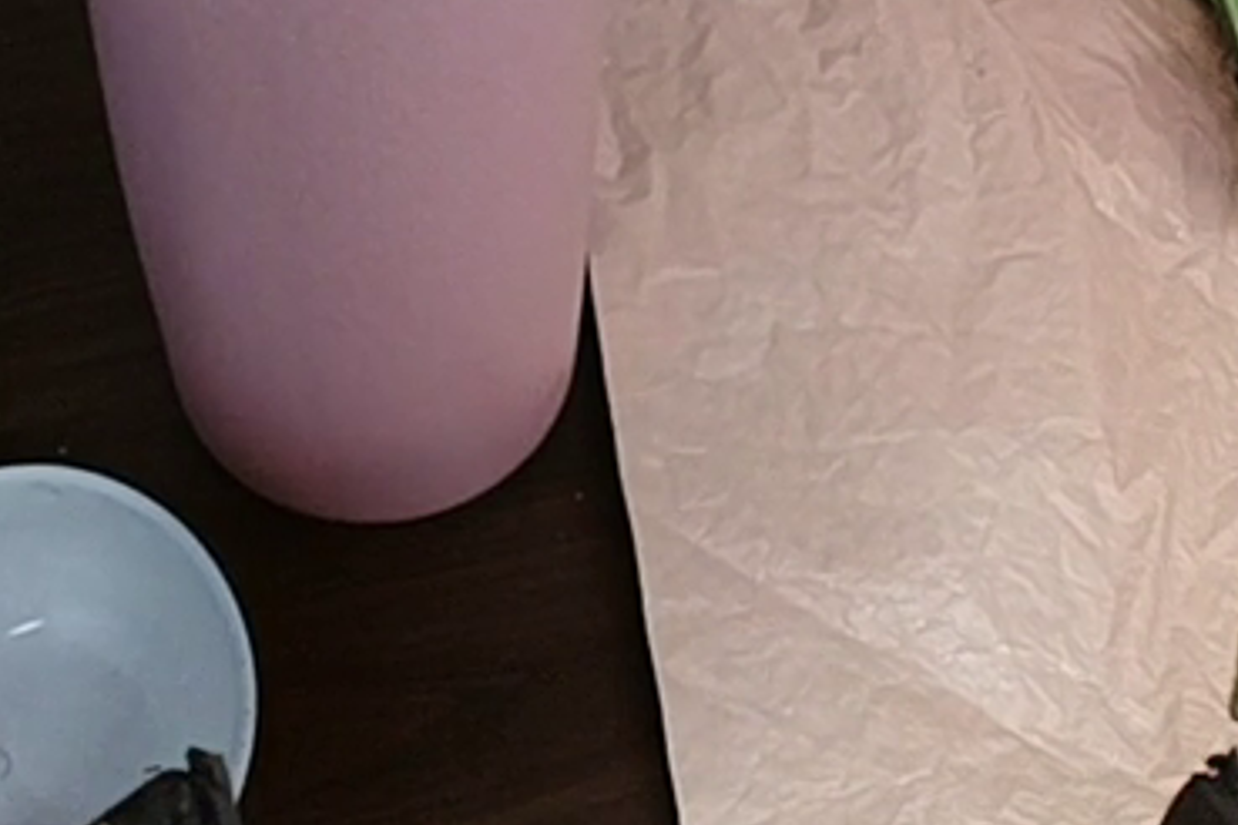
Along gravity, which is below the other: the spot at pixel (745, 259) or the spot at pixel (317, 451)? the spot at pixel (745, 259)
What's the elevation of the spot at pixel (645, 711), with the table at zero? 0.0 inches
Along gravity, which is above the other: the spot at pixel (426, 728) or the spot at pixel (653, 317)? the spot at pixel (653, 317)
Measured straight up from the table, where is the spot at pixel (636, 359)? 0.8 inches
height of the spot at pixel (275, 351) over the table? 3.7 inches
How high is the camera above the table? 12.1 inches
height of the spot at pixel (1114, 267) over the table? 0.6 inches
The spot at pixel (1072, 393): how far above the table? 0.6 inches
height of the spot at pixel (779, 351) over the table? 0.8 inches
